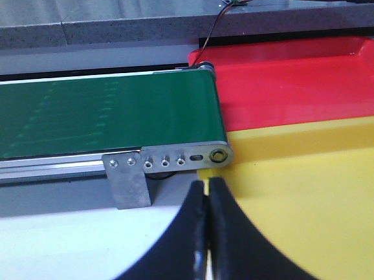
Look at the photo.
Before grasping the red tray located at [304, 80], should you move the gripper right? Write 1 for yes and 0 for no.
1
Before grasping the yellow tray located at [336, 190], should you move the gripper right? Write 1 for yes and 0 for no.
1
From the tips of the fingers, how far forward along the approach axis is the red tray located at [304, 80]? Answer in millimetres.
407
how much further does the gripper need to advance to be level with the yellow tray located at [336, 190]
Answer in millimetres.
173
